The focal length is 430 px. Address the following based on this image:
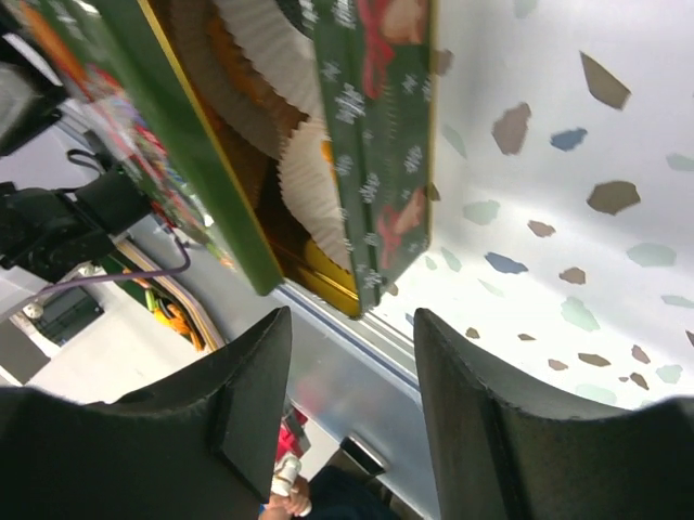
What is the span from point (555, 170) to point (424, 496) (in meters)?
0.588

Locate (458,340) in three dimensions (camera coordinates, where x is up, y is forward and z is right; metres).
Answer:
(-0.019, 0.109, 0.026)

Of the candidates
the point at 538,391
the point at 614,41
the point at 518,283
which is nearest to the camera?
the point at 538,391

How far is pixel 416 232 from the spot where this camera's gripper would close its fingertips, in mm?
66

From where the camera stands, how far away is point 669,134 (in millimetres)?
114

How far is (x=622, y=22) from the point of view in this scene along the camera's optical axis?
0.345 feet

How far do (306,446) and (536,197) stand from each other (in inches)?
44.34

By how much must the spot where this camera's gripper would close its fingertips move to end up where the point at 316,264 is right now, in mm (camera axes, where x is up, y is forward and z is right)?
(19, 78, -20)

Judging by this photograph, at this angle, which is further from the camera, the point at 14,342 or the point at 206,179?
the point at 14,342

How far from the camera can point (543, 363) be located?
8.69 inches

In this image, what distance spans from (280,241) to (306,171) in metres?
0.052

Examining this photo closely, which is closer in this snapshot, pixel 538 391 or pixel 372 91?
pixel 538 391

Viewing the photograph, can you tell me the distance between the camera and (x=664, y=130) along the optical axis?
0.115 m

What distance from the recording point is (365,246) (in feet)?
0.537

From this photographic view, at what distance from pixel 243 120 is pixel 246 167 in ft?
0.093

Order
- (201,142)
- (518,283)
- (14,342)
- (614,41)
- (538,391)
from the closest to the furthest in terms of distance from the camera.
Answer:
(538,391), (614,41), (201,142), (518,283), (14,342)

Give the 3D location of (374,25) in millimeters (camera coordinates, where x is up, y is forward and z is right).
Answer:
(65, 114, 5)

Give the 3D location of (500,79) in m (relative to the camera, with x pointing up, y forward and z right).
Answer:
(0.060, 0.136, 0.046)

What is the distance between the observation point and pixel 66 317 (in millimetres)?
2892

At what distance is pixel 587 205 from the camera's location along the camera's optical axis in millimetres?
145

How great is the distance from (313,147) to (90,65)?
0.287 ft

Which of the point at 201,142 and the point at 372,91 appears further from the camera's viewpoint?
the point at 201,142

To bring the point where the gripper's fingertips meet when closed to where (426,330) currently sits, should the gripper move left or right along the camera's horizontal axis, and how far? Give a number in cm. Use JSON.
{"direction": "right", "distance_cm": 2.1}

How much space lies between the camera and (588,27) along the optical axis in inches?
4.35

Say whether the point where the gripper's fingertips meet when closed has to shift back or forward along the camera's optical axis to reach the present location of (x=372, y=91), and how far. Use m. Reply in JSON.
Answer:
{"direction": "back", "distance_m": 0.023}

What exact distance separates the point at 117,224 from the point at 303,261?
32.7 cm

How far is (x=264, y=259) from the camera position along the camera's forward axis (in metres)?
0.197
